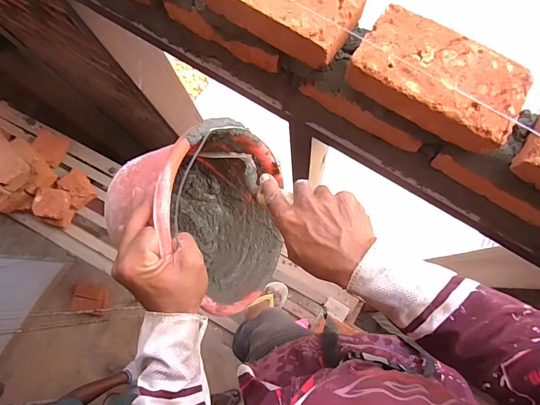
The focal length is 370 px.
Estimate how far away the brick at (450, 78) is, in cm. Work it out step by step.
Opposite edges: (361, 42), (516, 119)
Actual size ~ 20.7 cm
Apparent size = sqrt((516 - 361)**2 + (119 - 42)**2) = 173 px
Distance = focal length * actual size / apparent size = 370 * 20.7 / 173 = 44.3 cm
